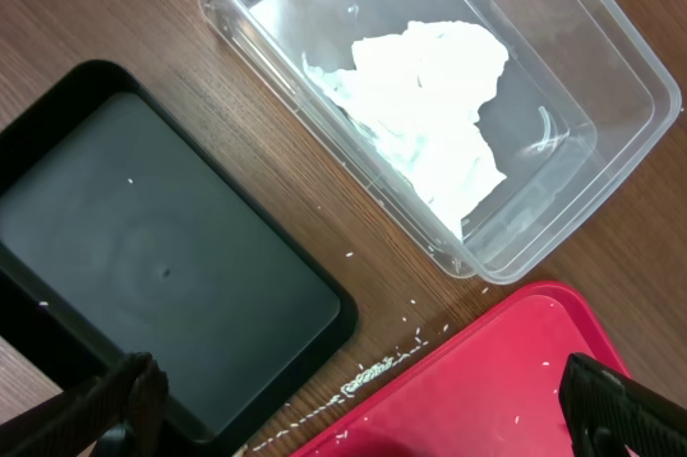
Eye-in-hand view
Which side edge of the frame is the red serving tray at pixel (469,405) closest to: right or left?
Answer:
Right.
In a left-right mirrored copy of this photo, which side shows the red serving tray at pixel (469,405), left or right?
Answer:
Left.
